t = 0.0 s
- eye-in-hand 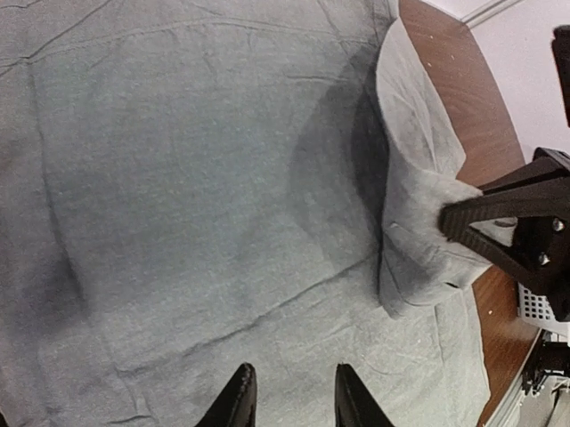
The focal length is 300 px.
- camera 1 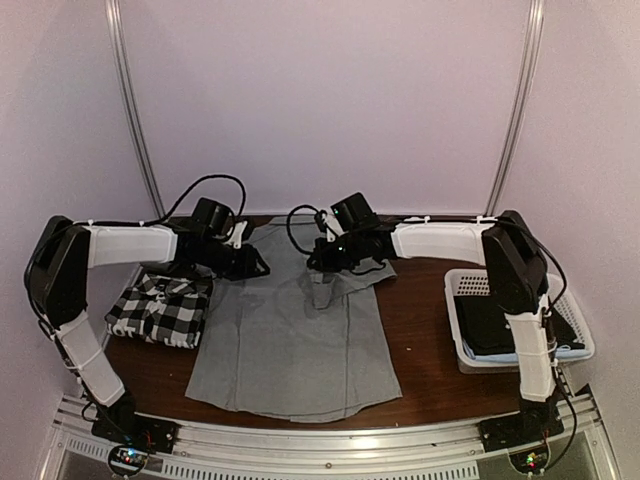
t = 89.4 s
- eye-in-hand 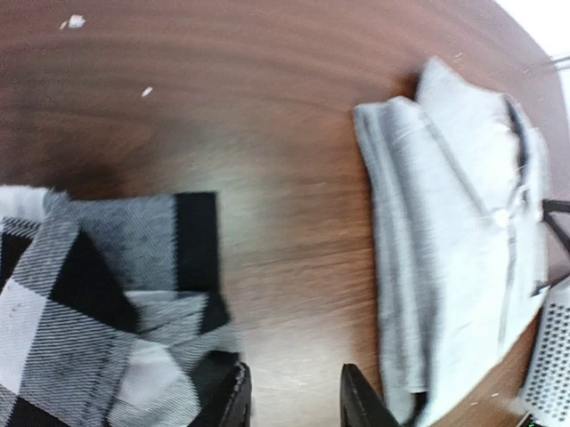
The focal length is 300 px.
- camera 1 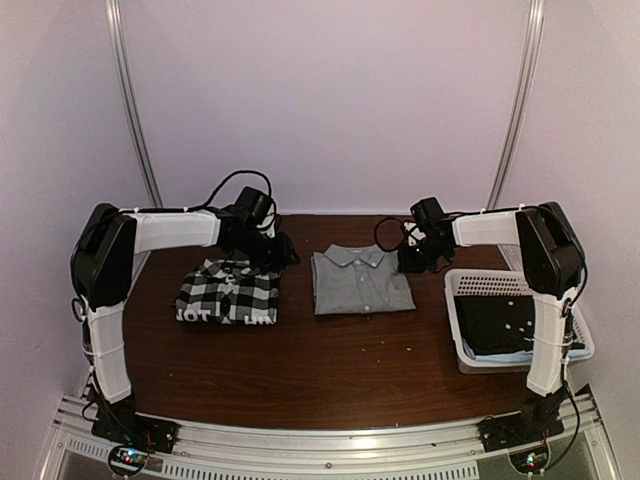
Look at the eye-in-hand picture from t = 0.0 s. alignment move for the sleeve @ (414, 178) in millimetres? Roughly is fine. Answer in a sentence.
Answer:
Adjust 65 millimetres to the right and 45 millimetres up.
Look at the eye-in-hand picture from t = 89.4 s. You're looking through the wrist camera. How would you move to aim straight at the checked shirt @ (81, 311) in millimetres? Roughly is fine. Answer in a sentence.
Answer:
Go 62 millimetres to the left and 34 millimetres up.
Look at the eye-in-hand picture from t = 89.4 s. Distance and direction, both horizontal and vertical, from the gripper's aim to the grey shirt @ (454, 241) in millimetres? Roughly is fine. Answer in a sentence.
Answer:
I'd say 88 millimetres to the right and 15 millimetres up.
